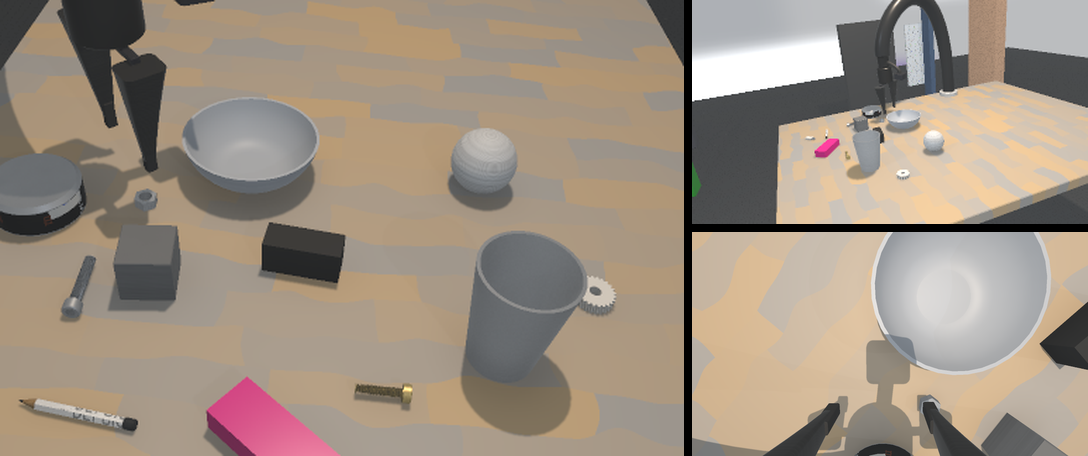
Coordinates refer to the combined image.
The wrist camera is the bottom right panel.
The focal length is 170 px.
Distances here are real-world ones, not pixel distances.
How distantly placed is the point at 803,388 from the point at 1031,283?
235 millimetres

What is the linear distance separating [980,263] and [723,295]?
0.257 metres

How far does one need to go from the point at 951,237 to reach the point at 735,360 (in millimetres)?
248

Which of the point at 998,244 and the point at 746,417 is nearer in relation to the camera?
the point at 998,244

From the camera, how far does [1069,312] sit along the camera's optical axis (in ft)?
0.565

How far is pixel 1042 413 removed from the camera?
18.3 cm

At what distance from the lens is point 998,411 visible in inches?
7.20

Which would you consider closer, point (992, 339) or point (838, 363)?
point (992, 339)

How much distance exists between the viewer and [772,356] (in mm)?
178

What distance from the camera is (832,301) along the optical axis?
172 millimetres

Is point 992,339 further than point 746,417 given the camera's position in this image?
No

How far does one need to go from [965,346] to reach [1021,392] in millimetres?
89

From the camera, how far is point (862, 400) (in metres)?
0.182

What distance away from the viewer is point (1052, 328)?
0.174 metres

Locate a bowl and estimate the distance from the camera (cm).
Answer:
[960, 296], 16.7 cm

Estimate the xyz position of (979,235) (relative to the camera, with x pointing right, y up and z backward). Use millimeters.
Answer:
(77, 94, -145)

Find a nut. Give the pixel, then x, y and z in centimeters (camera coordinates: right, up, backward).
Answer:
(928, 399), at (4.0, -5.7, -17.2)

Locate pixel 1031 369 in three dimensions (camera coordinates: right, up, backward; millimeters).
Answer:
(150, -26, -178)

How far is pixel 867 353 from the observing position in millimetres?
177
